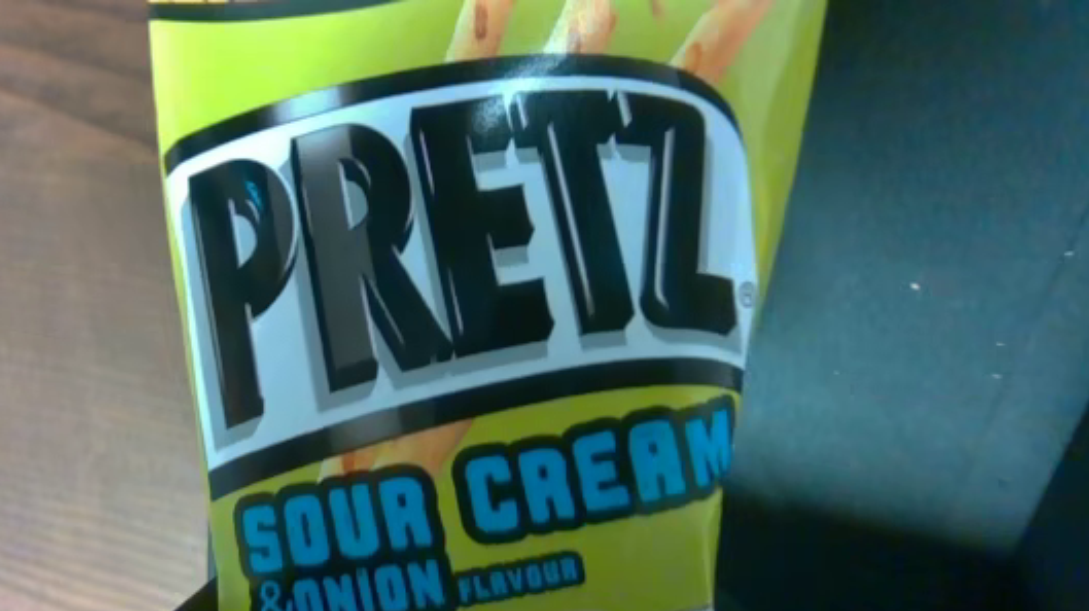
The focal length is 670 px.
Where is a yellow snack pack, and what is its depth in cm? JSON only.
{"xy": [476, 175], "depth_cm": 6.2}
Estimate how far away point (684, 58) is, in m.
0.064
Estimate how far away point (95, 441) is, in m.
0.238
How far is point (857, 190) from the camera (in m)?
0.162
